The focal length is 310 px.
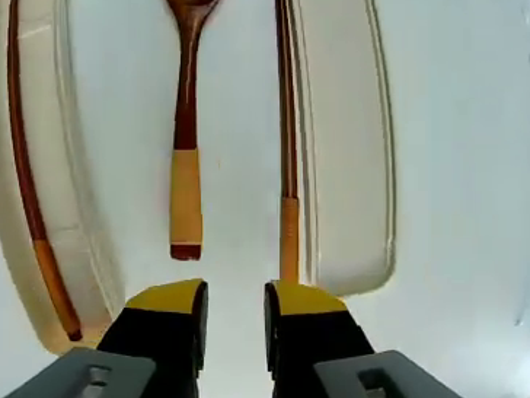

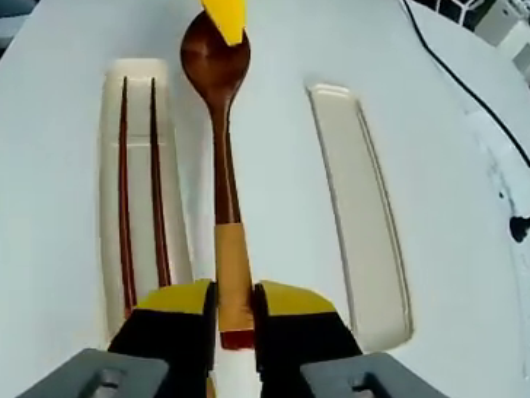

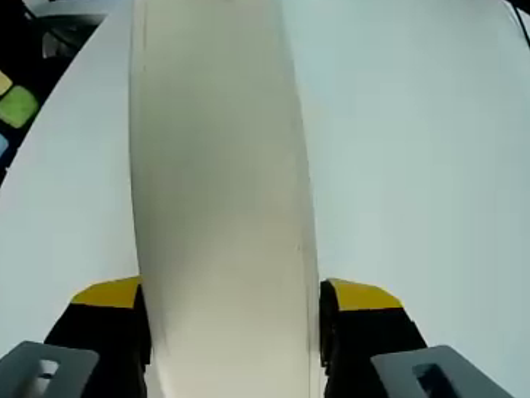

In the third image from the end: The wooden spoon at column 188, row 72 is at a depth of 129 mm.
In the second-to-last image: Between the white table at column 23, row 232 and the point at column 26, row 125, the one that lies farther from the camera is the point at column 26, row 125.
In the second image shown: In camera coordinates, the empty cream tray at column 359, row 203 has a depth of 239 mm.
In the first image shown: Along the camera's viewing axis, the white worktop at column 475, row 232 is 192 mm out.
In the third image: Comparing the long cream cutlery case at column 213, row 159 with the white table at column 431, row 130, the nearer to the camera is the long cream cutlery case.
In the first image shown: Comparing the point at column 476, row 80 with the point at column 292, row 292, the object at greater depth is the point at column 476, row 80.
